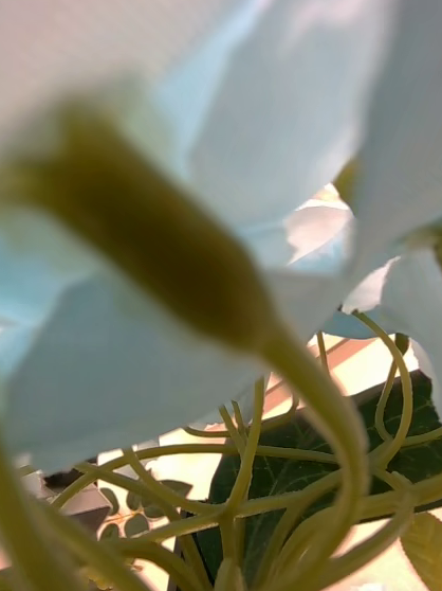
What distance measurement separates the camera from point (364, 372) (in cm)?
51.2

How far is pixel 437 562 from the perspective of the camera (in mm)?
323

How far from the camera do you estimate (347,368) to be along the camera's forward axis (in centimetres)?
53.1

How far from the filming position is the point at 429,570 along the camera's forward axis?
0.326m
